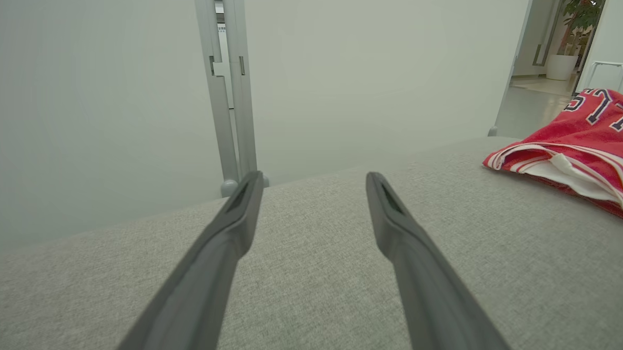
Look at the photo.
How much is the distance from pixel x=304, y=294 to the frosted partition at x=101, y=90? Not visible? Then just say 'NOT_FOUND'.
Estimated: 48.1 cm.
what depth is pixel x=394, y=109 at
Roughly 71.7 cm from the viewpoint.
